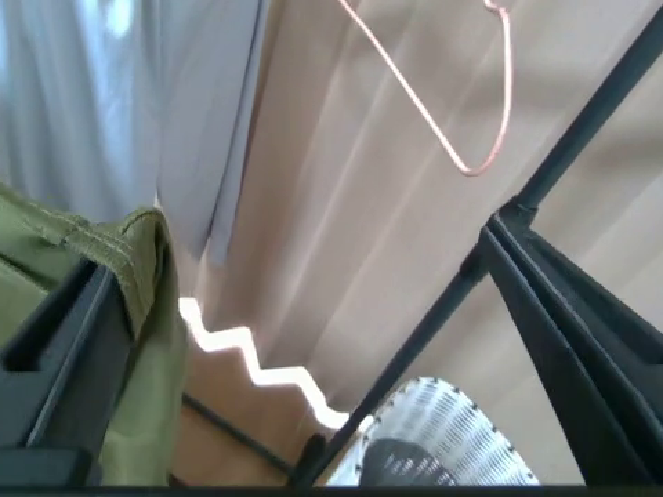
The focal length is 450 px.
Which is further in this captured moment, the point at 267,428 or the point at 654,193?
the point at 267,428

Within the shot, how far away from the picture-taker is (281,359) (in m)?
1.027

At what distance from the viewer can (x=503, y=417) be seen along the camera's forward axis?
2.969 ft

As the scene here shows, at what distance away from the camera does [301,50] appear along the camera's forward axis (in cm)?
60.8

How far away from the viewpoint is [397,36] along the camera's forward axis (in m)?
0.567

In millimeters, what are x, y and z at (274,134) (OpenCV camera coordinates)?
(-90, -178, 696)

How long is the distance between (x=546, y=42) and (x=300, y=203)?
1.332 ft

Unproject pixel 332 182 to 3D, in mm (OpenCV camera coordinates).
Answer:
(0, -104, 716)

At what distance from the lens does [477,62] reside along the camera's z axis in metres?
0.560

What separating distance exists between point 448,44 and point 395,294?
41.8cm

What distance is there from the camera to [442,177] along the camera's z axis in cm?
65.8

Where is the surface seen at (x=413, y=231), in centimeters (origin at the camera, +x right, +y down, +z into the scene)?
(12.9, -2.7, 72.4)

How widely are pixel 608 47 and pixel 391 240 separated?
37.2 centimetres

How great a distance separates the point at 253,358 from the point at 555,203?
0.675 m

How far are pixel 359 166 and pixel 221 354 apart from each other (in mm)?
545

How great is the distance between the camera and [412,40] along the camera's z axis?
564mm

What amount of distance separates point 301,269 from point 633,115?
539 mm

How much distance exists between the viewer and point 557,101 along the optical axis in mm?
562

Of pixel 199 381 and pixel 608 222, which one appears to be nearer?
pixel 608 222

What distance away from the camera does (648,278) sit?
660 mm

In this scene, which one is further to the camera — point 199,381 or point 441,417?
point 199,381
